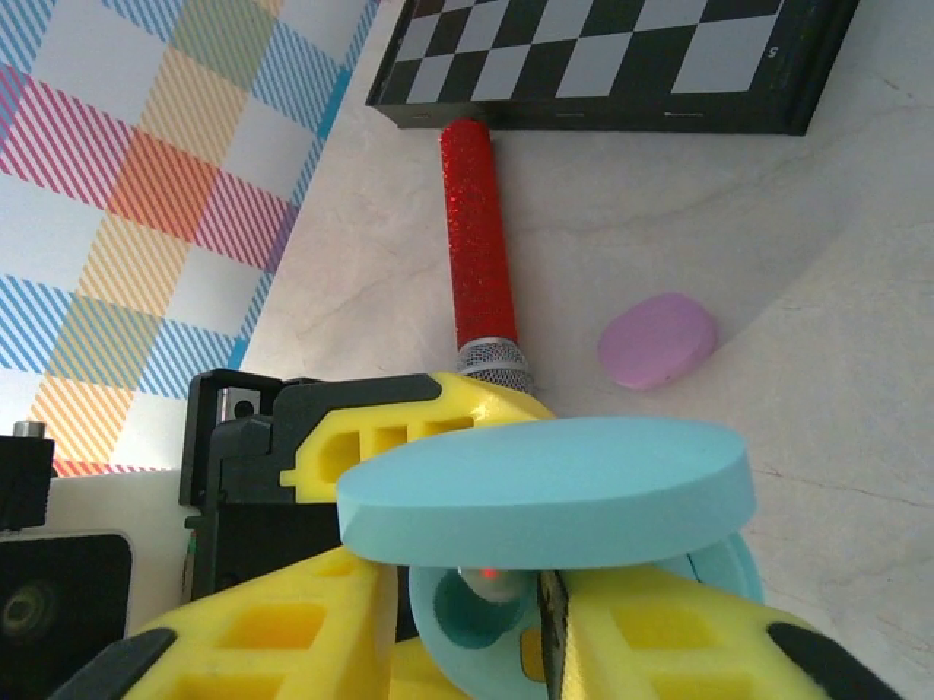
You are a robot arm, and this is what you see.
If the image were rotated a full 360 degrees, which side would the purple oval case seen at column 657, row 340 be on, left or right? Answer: Right
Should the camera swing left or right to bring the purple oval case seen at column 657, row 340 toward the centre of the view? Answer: Right
